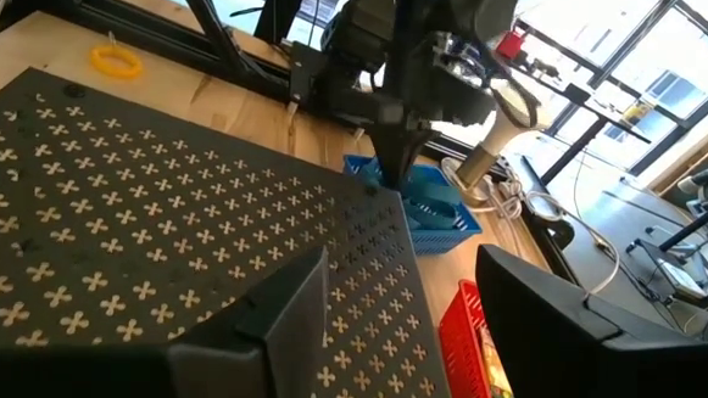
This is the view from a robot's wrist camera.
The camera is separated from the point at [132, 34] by 48.7 centimeters.
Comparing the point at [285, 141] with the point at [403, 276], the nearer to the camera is the point at [403, 276].
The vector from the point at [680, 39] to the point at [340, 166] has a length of 428.3 centimeters.
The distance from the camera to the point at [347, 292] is 18.4 centimeters.
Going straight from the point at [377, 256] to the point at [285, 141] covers 32.4 centimeters.
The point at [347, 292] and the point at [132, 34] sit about 47.2 centimeters from each other.
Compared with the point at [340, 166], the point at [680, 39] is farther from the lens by 280.6 centimeters.
